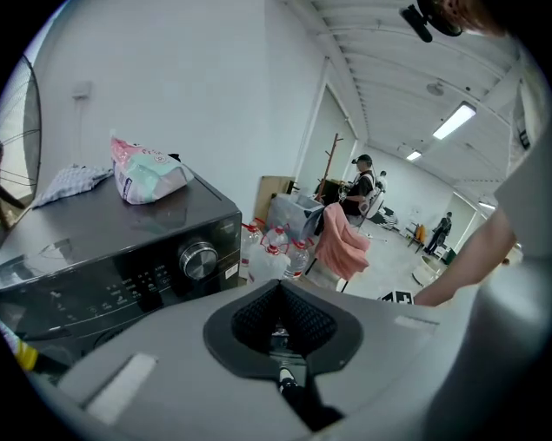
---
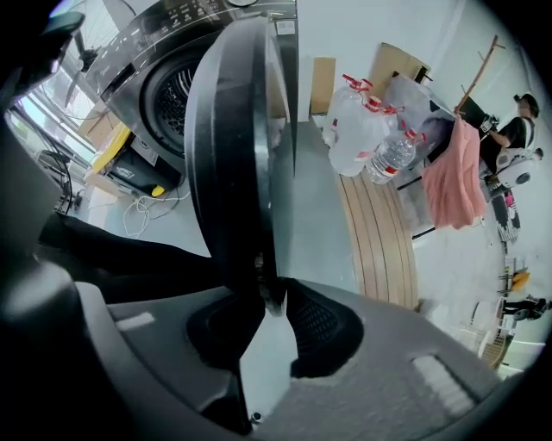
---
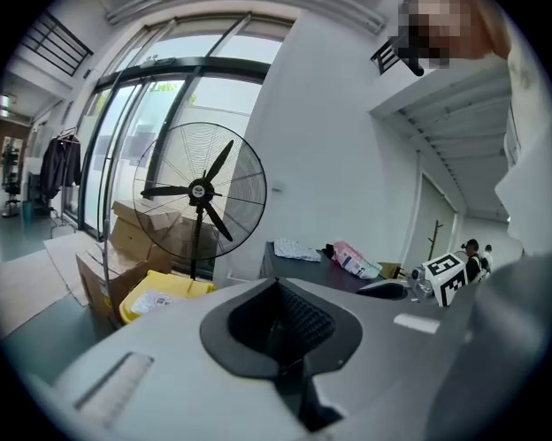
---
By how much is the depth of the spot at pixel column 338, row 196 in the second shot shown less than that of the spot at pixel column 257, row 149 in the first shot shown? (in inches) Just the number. 12.0
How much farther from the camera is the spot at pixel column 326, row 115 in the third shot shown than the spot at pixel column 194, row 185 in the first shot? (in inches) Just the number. 26.1
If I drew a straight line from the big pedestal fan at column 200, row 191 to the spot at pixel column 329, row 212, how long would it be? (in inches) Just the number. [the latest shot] 39.2
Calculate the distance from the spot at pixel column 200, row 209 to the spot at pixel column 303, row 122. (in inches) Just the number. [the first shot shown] 62.9
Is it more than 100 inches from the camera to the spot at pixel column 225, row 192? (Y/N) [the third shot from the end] N.
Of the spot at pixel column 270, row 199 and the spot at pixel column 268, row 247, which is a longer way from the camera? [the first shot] spot at pixel column 270, row 199
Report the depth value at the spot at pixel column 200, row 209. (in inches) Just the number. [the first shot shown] 8.6
